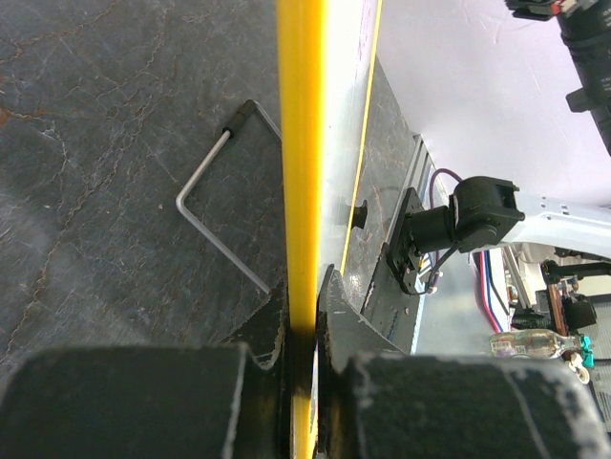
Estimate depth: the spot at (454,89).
Its depth is about 711 mm.
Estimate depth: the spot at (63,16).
Its depth is about 209 mm.
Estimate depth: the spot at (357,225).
Its depth is about 439 mm.
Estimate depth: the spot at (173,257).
Its depth is about 231 mm.
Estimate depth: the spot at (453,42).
Its depth is about 667 mm.
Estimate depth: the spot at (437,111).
Its depth is about 744 mm.
